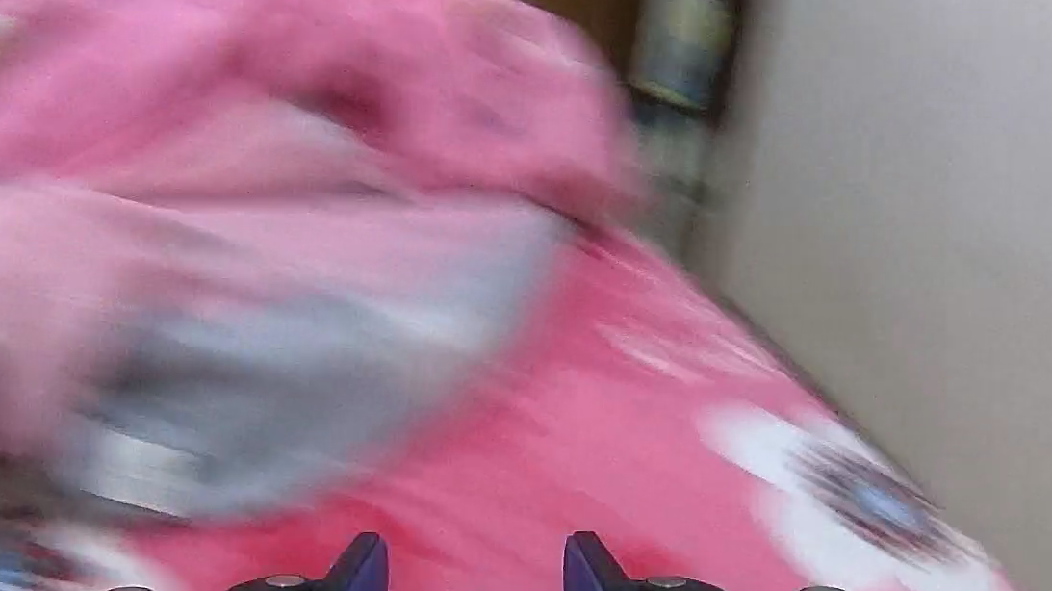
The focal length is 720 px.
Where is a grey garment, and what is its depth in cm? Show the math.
Location: (224, 415)
Edge pixels: (297, 298), (348, 478)
Span in the image = √((348 - 297)² + (478 - 298)²) = 187 px
Actual span ≈ 11.0 cm
Depth = focal length × actual span / span in the image = 720 × 11.0 / 187 = 42.4 cm
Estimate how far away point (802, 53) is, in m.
1.486
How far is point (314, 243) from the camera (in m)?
0.460
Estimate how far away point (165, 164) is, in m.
0.505
